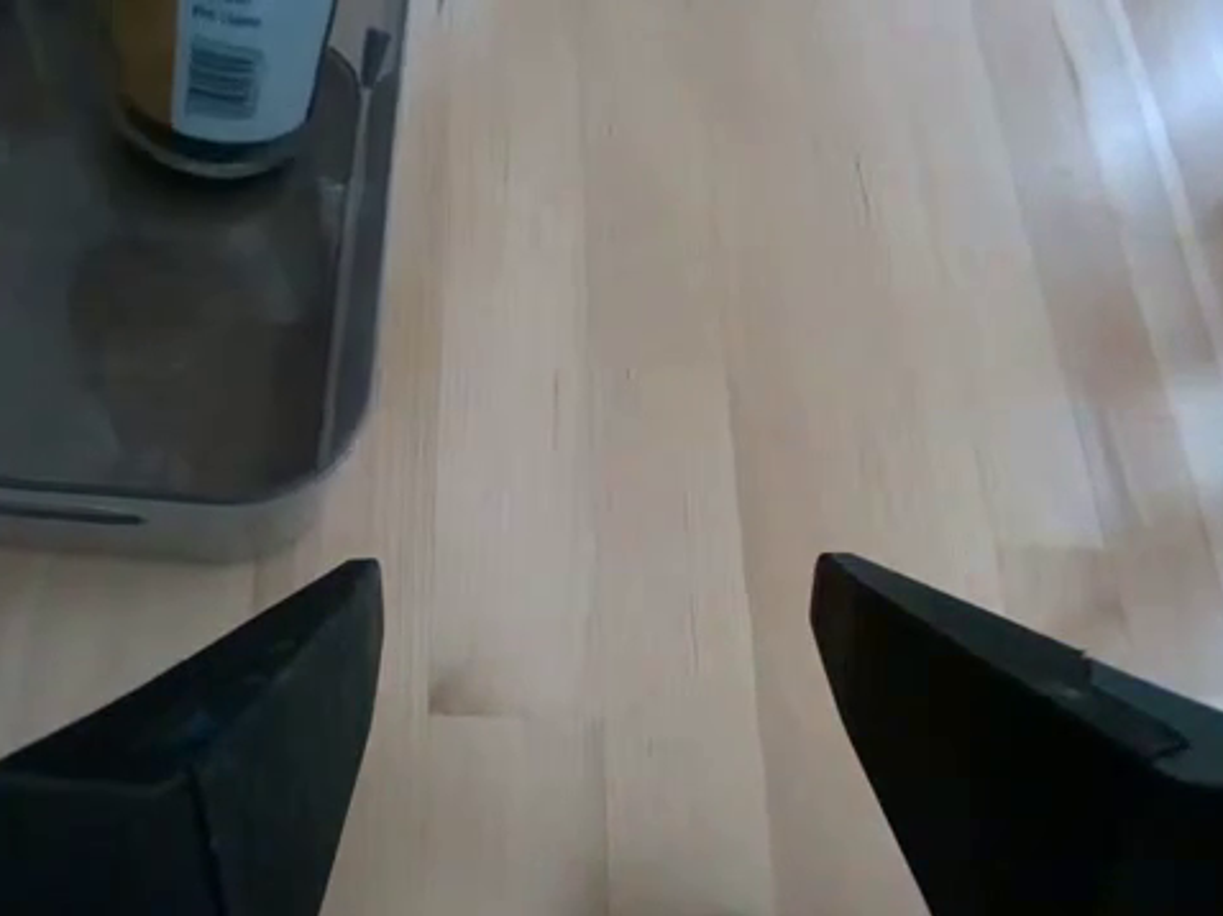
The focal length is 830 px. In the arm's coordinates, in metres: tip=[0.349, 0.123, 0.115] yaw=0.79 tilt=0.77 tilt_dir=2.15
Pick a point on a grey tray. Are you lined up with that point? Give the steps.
Grey tray: pixel (39, 333)
Where the gripper would land, going straight down: (464, 696)
Error right in the image ~ -0.120 m
Error up in the image ~ 0.090 m
Image right, in the arm's axes = (cos(yaw), sin(yaw)) = (cos(0.79), sin(0.79)) = (0.704, 0.710)
Image up, in the arm's axes = (-sin(yaw), cos(yaw)) = (-0.710, 0.704)
Move = error right * image right + error up * image up = -0.120 * (0.704, 0.710) + 0.090 * (-0.710, 0.704) = (-0.148, -0.022) m
Goal = tip + move = (0.349, 0.123) + (-0.148, -0.022) = (0.201, 0.101) m
Length of the move = sqrt((-0.148)**2 + (-0.022)**2) = 0.150 m
Lined up (within 0.02 m)? 0.150 >= 0.02, so no
